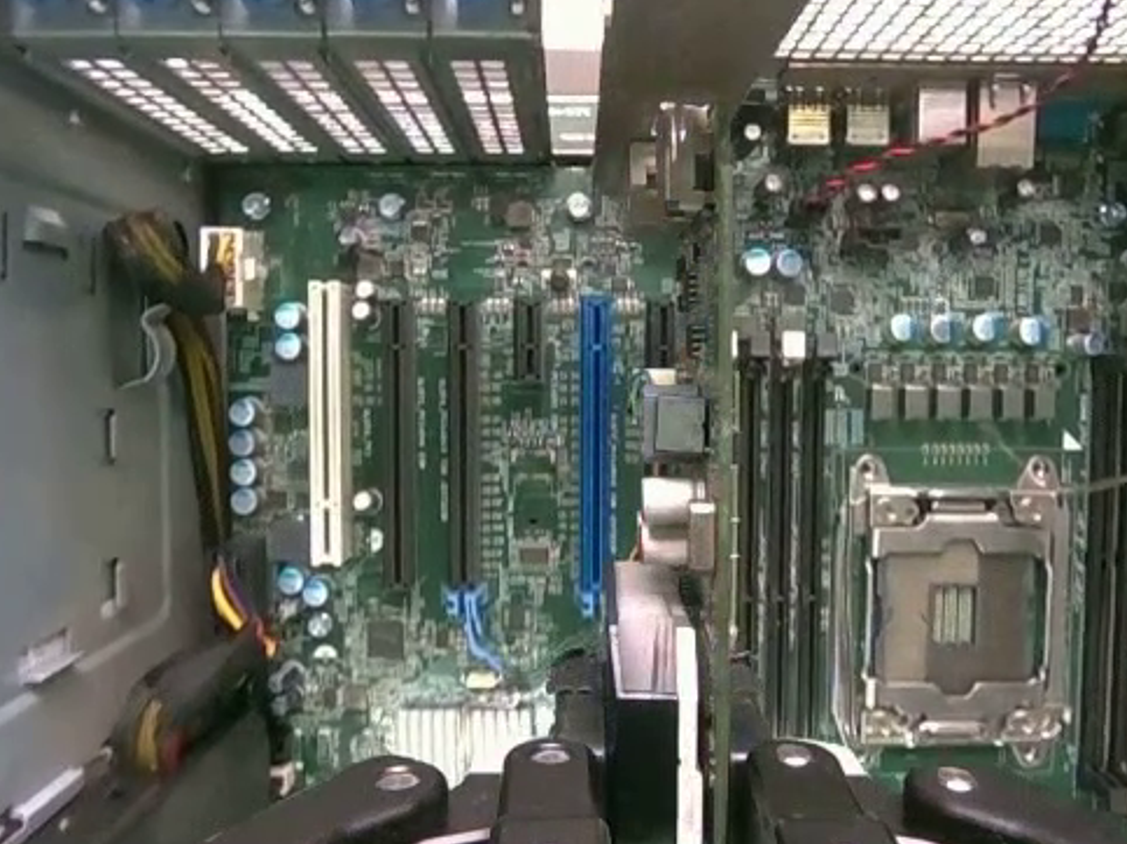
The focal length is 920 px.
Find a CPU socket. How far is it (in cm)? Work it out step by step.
Pixel: (957, 581)
Edges: (954, 488), (954, 744)
Span in the image = 744 − 488 = 256 px
Actual span ≈ 8.4 cm
Depth = focal length × actual span ÷ span in the image = 920 × 8.4 ÷ 256 = 30.2 cm
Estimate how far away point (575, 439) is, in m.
0.292
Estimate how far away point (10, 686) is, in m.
0.191
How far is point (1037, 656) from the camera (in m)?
0.298
